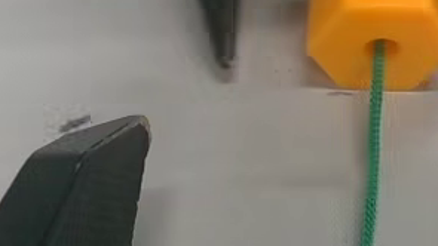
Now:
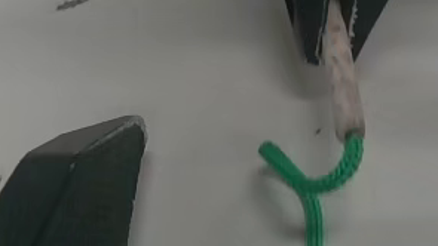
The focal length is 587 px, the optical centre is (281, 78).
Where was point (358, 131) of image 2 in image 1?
moved
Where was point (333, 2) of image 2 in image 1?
moved
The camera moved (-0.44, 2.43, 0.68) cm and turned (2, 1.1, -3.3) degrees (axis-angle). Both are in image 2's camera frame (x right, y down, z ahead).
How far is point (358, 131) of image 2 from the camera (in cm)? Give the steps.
Match in image 1: it moved, so can't triangulate
Estimated depth ≈ 10.2 cm
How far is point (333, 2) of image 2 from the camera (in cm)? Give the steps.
Match in image 1: it moved, so can't triangulate
Estimated depth ≈ 10.7 cm
